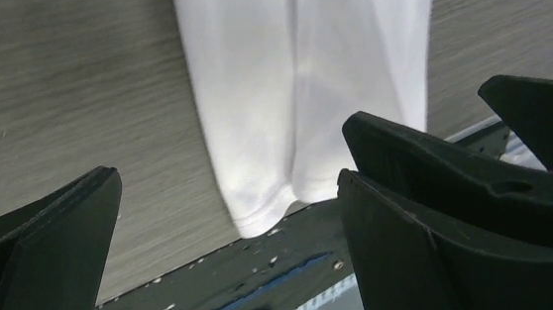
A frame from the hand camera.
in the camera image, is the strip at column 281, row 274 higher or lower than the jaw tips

Lower

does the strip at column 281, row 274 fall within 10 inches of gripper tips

Yes

